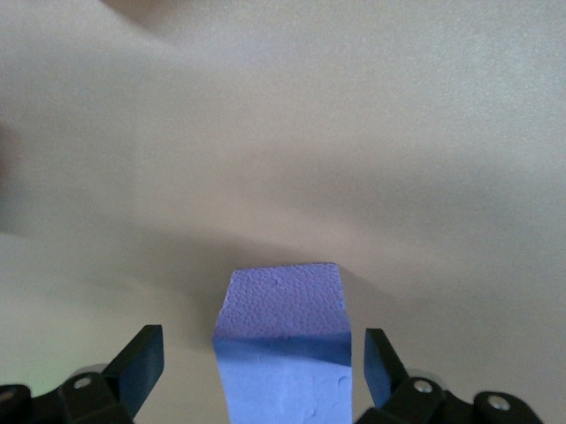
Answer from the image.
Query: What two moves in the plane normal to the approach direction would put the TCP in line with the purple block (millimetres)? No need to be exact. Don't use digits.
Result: Right: nine millimetres / up: twelve millimetres.
